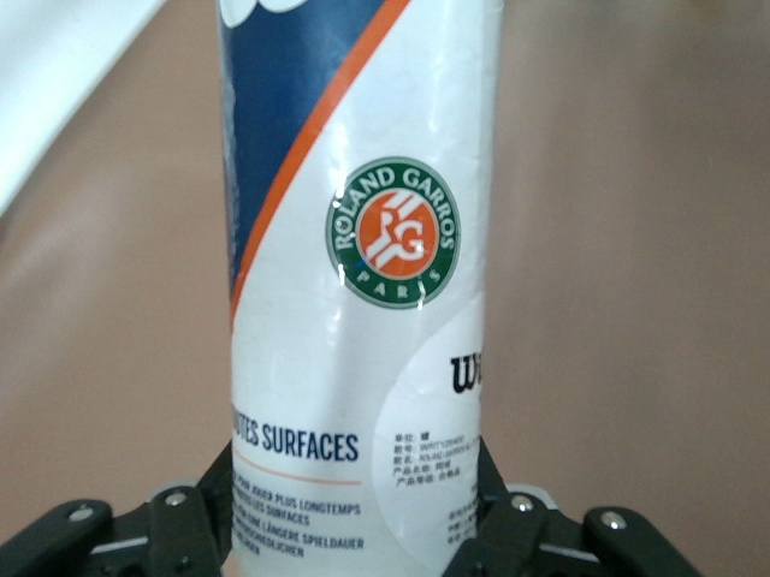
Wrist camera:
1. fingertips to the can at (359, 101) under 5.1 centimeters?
no
